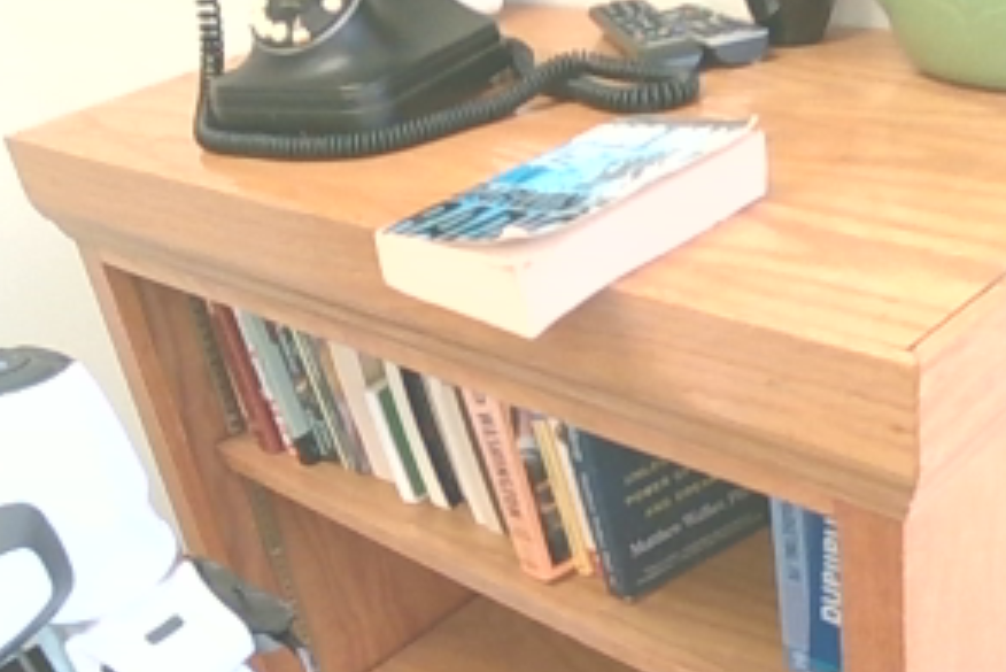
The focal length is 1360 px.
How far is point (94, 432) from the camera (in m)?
0.665
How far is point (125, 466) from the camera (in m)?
0.683
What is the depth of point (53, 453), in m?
0.650
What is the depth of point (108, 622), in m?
0.699
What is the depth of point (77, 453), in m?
0.658
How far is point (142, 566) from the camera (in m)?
0.703
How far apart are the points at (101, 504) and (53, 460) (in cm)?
3.4
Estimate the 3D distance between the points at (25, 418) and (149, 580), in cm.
11.0
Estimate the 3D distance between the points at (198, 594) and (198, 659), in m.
0.045
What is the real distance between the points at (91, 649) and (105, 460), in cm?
10.1
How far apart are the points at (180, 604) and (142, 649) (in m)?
0.032
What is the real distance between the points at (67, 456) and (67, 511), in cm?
2.8
